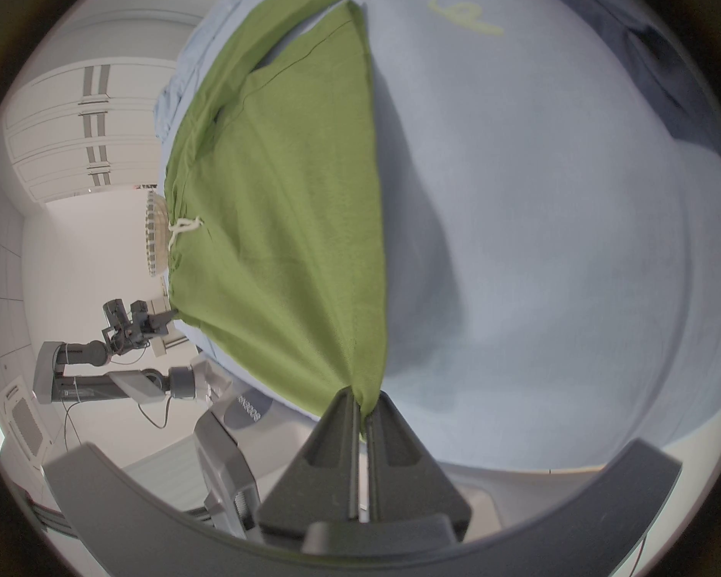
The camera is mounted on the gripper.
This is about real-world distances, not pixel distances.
What's the as-the-crow-flies distance from the spot at (241,186) to the spot at (265,291)?
Answer:
I'd say 86 mm.
The spot at (241,186): less than 100 mm from camera?
Answer:
No.
How far off is the spot at (244,207) from the spot at (250,270)?
Answer:
Looks like 49 mm.
